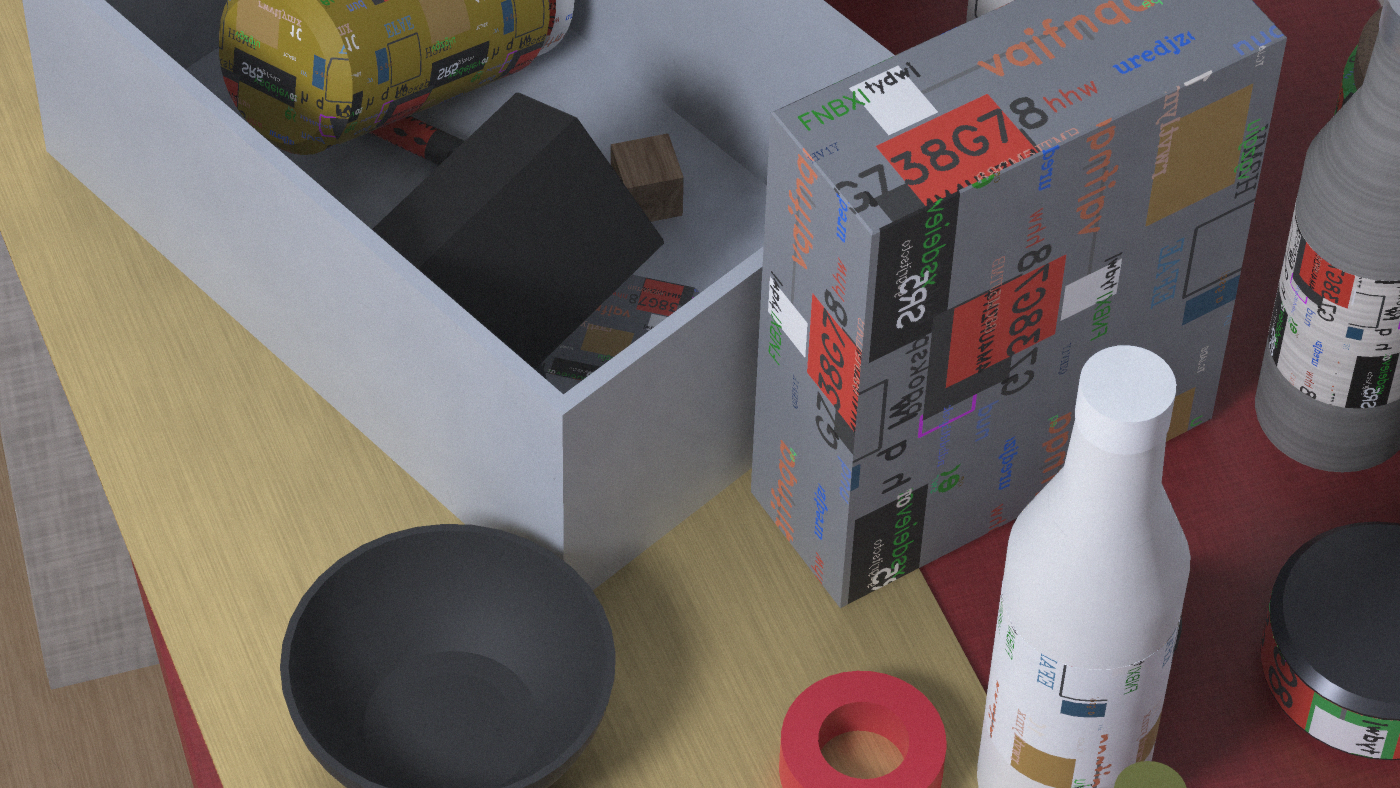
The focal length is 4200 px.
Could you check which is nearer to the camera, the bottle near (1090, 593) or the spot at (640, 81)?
The bottle near (1090, 593).
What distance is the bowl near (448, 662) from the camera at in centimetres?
Approximately 151 cm.
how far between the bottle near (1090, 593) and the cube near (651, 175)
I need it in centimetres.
Approximately 34 cm.
